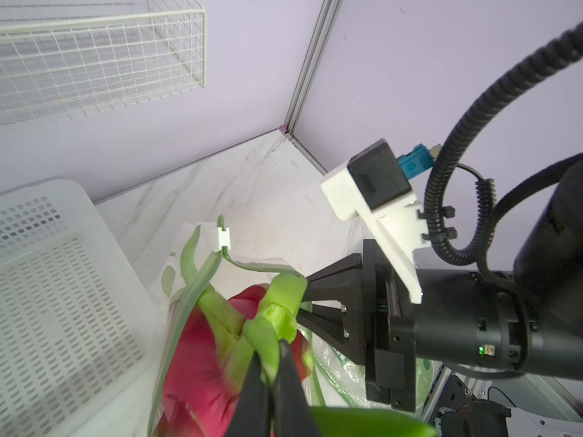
Query: How far back from the lens is the surface at (388, 403)? (Unit: cm)
Result: 16.0 cm.
Query: Tell me how far into the scene the surface at (283, 240) sits, measured from the camera. (Unit: cm)
Result: 59.9 cm.
Query: Which is the more faraway one, the surface at (402, 176) or the surface at (566, 15)?
Result: The surface at (566, 15).
Query: Depth reading at the surface at (7, 368)? (Unit: cm)
Result: 33.2 cm.
Query: How far away does the surface at (67, 404) sit from the point where this was shot? (Unit: cm)
Result: 33.8 cm.
Query: Can you measure the surface at (566, 15) to the surface at (116, 322)? (Unit: cm)
Result: 83.5 cm.
Query: What's the distance to the surface at (116, 322) from the camera position? (Unit: cm)
Result: 40.4 cm.
